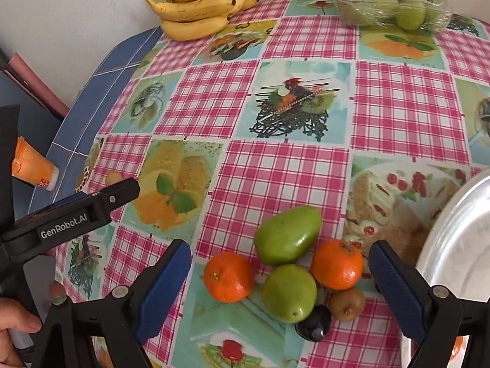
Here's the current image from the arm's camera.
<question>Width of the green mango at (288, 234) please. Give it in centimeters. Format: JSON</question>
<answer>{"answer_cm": 3.6}</answer>
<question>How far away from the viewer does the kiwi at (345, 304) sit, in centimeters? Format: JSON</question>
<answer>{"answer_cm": 14.3}</answer>
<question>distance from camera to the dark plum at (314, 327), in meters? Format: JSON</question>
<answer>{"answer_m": 0.140}</answer>
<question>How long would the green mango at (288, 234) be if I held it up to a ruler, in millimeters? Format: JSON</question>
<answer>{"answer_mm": 53}</answer>
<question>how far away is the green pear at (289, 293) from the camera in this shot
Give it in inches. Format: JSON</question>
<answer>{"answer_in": 5.3}</answer>
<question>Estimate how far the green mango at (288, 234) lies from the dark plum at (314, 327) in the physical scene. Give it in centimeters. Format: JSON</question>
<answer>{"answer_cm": 7.1}</answer>
